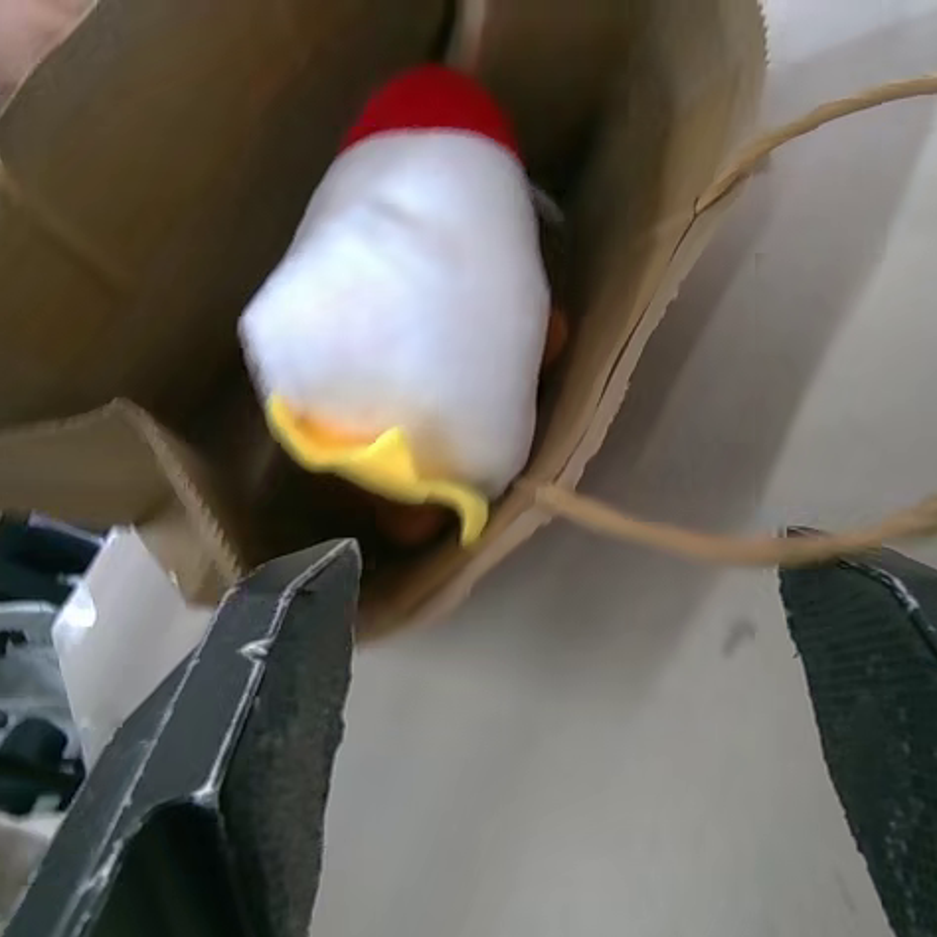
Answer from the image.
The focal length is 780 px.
Operator: i need the depth for the white plush toy
Round it.
Robot: 16 centimetres
Operator: i wonder if the white plush toy is wider than 10 centimetres
Reply YES or NO.
Robot: NO
